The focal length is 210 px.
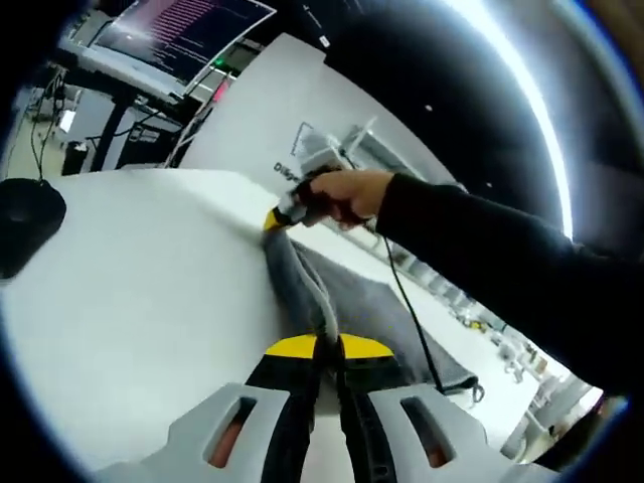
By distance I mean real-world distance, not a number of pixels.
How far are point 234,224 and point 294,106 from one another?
2.684m

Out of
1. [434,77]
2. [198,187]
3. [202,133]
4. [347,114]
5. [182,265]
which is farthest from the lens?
[347,114]

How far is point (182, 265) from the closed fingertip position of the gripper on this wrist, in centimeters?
12.0

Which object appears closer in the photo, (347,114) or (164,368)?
(164,368)

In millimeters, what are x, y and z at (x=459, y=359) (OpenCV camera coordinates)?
(298, 264, 352)

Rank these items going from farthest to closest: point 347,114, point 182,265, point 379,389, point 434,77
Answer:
point 347,114
point 434,77
point 182,265
point 379,389

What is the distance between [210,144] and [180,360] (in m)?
2.843

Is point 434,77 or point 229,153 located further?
point 229,153

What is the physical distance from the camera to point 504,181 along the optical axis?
2.273 m

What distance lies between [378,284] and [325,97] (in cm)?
278.8

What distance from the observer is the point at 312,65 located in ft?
7.110

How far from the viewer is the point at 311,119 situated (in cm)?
247.4

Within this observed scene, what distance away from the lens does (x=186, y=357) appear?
82 mm

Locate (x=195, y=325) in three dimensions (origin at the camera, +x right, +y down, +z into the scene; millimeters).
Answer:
(-80, 52, 106)

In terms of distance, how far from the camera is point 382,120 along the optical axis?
2.687 meters

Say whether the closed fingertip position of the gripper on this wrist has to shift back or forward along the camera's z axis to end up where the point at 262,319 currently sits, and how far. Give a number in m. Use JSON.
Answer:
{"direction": "forward", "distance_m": 0.032}

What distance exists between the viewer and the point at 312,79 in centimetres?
225.8

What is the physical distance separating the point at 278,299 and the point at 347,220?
17.3cm

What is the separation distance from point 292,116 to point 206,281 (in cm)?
279.9

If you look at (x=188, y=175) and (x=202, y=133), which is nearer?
(x=188, y=175)

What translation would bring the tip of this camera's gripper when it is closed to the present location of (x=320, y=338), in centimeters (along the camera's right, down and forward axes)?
(0.0, -0.1, -2.3)

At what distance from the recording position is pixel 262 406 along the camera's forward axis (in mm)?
51

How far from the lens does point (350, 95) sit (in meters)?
2.460

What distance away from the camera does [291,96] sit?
228.5 centimetres

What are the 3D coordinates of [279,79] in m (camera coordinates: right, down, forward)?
(-0.601, -2.092, 2.143)

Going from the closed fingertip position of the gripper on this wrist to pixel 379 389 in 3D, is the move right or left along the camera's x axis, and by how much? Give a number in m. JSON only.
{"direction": "right", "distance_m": 0.022}

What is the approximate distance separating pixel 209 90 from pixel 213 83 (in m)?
0.136
